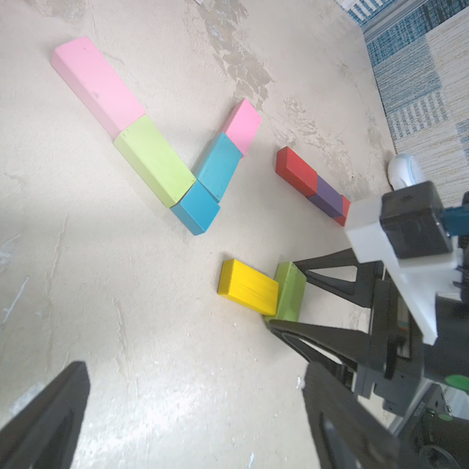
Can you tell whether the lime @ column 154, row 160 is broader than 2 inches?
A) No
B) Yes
A
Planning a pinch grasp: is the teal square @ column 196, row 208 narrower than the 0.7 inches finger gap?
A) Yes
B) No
B
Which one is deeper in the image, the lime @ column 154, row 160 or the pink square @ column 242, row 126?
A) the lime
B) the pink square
B
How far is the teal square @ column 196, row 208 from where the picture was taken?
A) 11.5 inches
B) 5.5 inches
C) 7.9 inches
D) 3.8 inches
C
